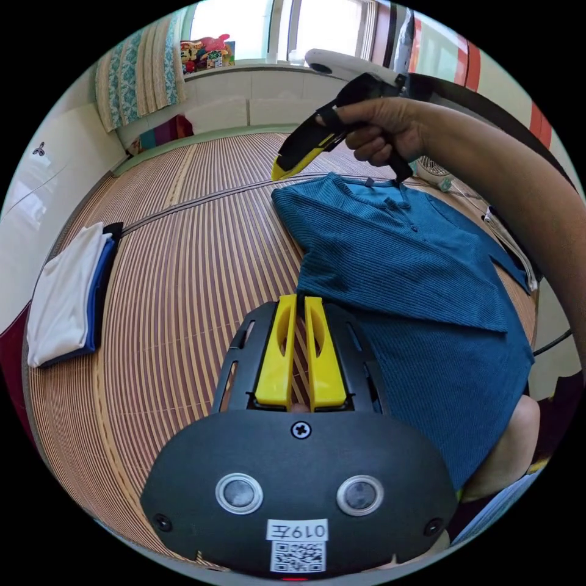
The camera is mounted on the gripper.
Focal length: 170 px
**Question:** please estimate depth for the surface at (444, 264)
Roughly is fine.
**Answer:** 0.28 m.

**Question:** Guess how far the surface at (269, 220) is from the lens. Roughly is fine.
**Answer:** 0.30 m.

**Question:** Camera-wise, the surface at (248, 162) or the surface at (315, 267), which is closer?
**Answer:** The surface at (315, 267).

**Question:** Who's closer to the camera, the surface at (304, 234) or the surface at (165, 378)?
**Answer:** The surface at (165, 378).

